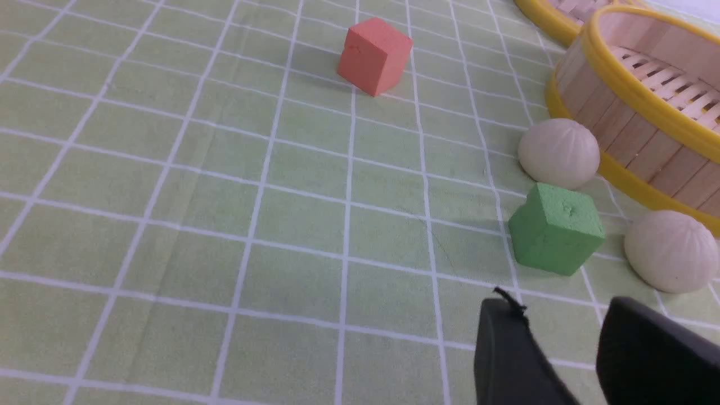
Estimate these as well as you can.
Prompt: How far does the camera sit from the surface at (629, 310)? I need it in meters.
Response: about 0.107m

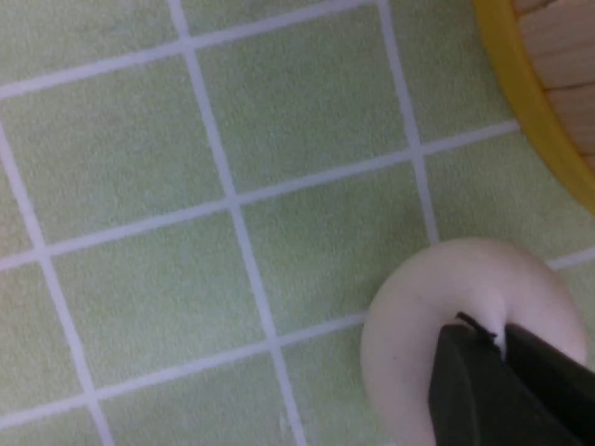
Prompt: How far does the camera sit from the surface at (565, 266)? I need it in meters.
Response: about 0.159m

